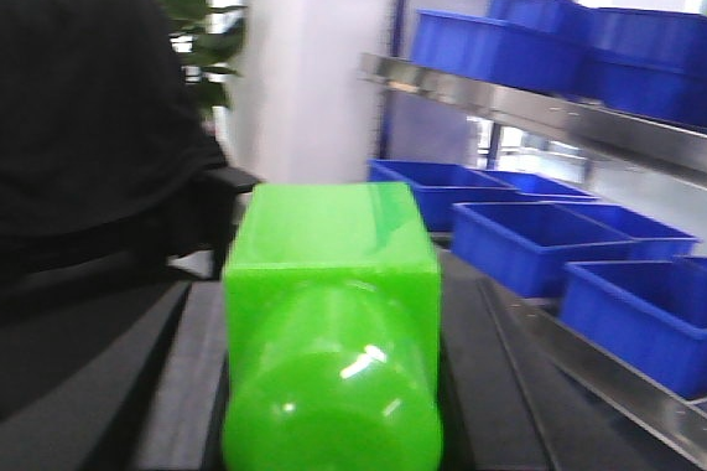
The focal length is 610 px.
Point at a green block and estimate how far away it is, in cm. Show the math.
Position in the image: (333, 248)
Edge pixels: (227, 326), (440, 326)
Span in pixels = 440 - 227 = 213 px
Actual span: about 2.9 cm
Depth = focal length * actual span / span in pixels = 610 * 2.9 / 213 = 8.3 cm
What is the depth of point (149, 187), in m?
1.259
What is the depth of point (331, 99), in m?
2.427
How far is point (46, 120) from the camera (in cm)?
121.0
